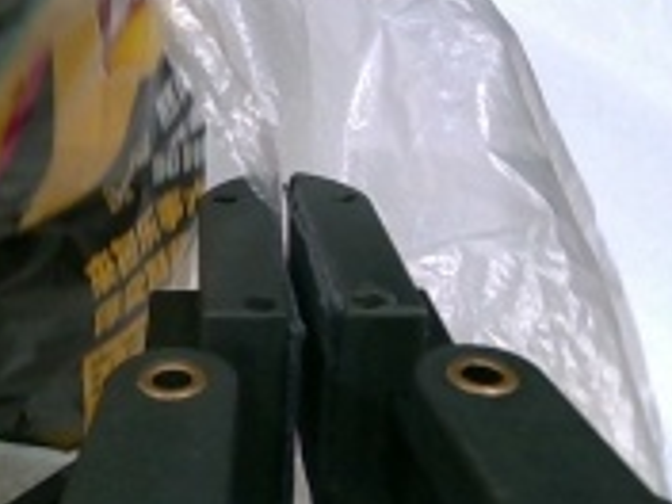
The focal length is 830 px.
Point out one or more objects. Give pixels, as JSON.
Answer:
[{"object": "clear plastic bag", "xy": [391, 36]}]

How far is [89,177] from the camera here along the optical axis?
0.111 m

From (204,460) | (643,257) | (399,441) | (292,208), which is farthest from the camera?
(643,257)

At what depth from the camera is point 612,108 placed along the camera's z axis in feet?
1.084

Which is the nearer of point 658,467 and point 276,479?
point 276,479

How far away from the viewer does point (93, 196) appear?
0.115m

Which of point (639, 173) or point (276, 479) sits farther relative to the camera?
point (639, 173)

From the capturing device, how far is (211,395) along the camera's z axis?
0.068m

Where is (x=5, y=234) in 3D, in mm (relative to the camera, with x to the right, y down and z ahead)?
(-44, -2, 106)

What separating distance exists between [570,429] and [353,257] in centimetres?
3.1

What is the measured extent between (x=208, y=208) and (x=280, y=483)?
0.044 m

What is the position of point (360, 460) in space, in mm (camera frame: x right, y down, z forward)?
(2, 20, 83)

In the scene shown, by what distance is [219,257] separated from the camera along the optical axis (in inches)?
3.62

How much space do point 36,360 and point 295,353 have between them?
6.0 centimetres

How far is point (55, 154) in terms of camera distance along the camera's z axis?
102mm

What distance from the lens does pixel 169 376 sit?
0.071 m

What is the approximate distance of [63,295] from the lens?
0.123 metres
